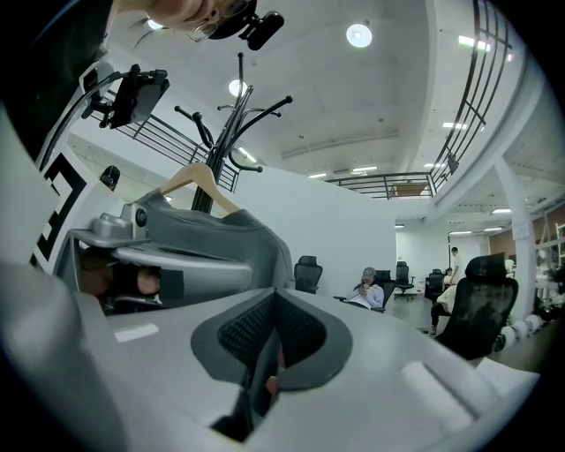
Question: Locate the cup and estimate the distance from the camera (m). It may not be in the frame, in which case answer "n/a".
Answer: n/a

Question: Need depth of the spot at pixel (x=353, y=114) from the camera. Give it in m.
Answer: 3.41 m

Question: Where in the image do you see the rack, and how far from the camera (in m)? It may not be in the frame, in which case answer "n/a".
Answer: (x=223, y=131), 0.34 m

